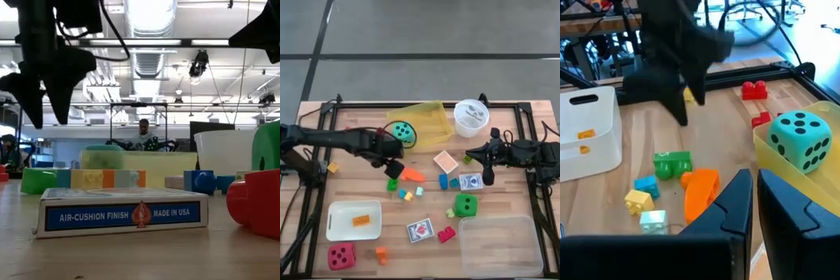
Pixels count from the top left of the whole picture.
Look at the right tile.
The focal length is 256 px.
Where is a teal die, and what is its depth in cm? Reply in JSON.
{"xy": [800, 140], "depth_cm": 38.4}
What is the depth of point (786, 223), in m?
0.071
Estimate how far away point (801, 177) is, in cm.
34.5
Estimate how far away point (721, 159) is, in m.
0.473
